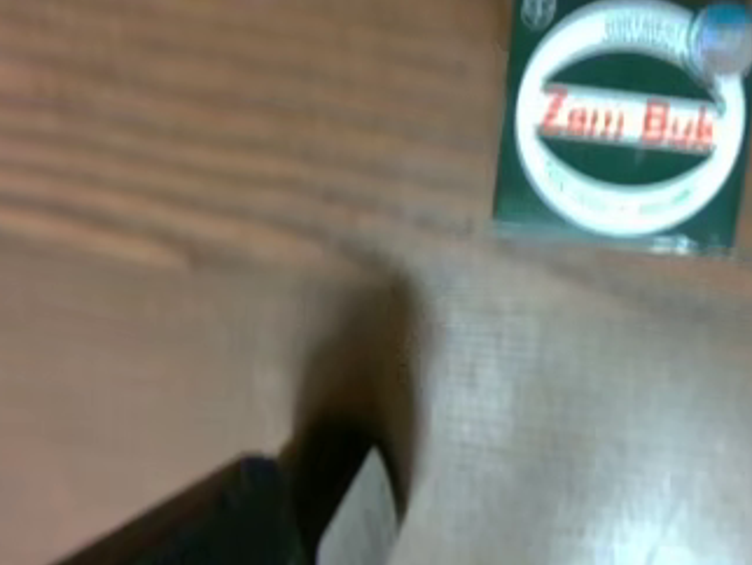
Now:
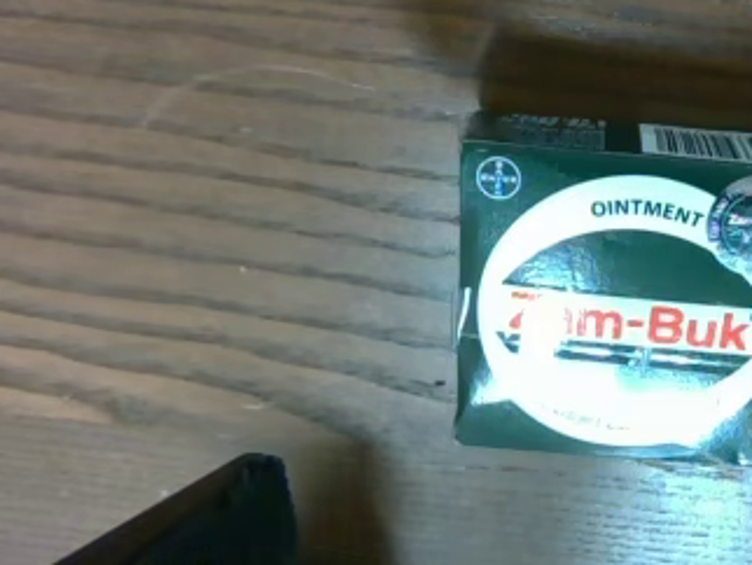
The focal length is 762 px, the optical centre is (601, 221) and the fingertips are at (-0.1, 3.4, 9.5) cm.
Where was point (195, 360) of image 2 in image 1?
[270, 205]
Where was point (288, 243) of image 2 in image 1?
[361, 99]
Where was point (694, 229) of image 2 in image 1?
[678, 41]
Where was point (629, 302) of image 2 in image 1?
[630, 97]
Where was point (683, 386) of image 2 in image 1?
[668, 173]
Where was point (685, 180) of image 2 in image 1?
[672, 0]
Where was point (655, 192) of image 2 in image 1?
[650, 9]
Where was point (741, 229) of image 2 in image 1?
[711, 41]
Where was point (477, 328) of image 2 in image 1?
[515, 122]
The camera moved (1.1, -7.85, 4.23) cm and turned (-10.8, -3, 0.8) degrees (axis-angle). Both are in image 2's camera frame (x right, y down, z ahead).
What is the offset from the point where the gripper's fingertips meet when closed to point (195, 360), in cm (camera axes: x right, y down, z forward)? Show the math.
Same point in image 1: (270, 205)
Lens distortion: small
Corrected for the turn = (270, 205) rotated by (10.8, 3, -0.8) degrees = (309, 65)
Disparity in y = 65 - 360 = -295 px
Pixels from centre = 65 - 221 = -156 px
Depth = (focal length × move down - pixels from centre × move ahead) / disparity = (762 × (-7.85) - (-156) × 4.23) / (-295) = (-5981.7 - (-659.88)) / (-295) = -5321.82 / (-295) = 18.0 cm
Right of the camera = (x - centre x) × depth / focal length = (195 - 601) × 18.0 / 762 = -9.6 cm
Down from the camera = (y - centre y) × depth / focal length = (360 - 221) × 18.0 / 762 = 3.3 cm
Offset = (right, down, depth) - fingertips = (-9.6, 3.3, 18.0) - (-0.1, 3.4, 9.5) = (-9.5, -0.1, 8.5) cm
Would the fingertips close on that exact spot? no
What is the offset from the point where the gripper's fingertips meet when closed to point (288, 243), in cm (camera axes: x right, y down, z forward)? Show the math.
Same point in image 1: (361, 99)
Lens distortion: small
Corrected for the turn = (361, 99) rotated by (10.8, 3, -0.8) degrees = (391, -48)
Disparity in y = -48 - 243 = -291 px
Pixels from centre = -48 - 221 = -269 px
Depth = (focal length × move down - pixels from centre × move ahead) / disparity = (762 × (-7.85) - (-269) × 4.23) / (-291) = (-5981.7 - (-1137.87)) / (-291) = -4843.83 / (-291) = 16.6 cm
Right of the camera = (x - centre x) × depth / focal length = (288 - 601) × 16.6 / 762 = -6.8 cm
Down from the camera = (y - centre y) × depth / focal length = (243 - 221) × 16.6 / 762 = 0.5 cm
Offset = (right, down, depth) - fingertips = (-6.8, 0.5, 16.6) - (-0.1, 3.4, 9.5) = (-6.7, -2.9, 7.1) cm
Would the fingertips close on that exact spot? no
